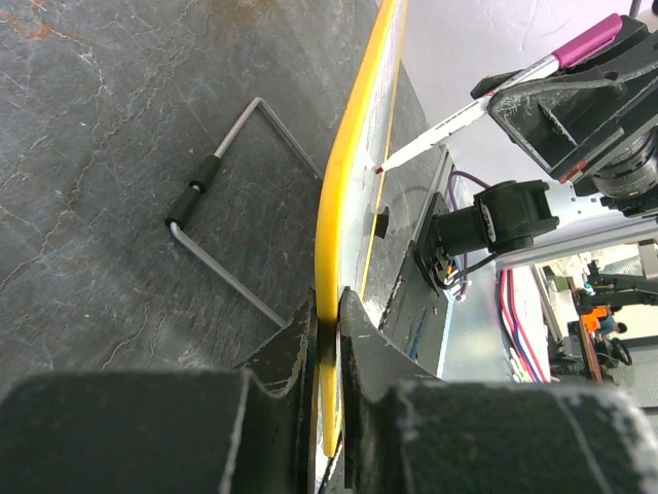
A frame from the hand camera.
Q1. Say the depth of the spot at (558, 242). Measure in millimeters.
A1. about 836 mm

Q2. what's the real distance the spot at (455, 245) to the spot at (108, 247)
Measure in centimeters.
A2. about 46.1 cm

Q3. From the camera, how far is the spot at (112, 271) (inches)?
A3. about 7.3 in

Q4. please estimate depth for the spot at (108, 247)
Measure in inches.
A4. about 7.4 in

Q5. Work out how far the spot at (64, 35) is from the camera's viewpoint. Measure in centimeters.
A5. about 19.7 cm

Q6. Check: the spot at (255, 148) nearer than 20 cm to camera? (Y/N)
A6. N

